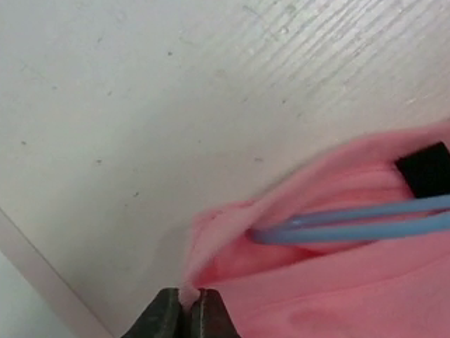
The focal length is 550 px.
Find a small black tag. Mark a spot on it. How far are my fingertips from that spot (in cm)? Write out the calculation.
Where the fingertips would meet: at (185, 302), depth ≈ 14.9 cm
Small black tag: at (429, 170), depth ≈ 16.9 cm
Ahead = object depth - fingertip depth = 16.9 - 14.9 = 2.0 cm
Right of the fingertips ≈ 7.5 cm
Down from the fingertips ≈ -3.8 cm
Straight-line distance = √(ahead² + right² + down²) = √(2.0² + 7.5² + (-3.8)²) = 8.6 cm
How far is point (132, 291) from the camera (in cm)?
20.6
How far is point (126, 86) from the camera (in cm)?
18.7
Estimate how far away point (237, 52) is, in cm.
18.1
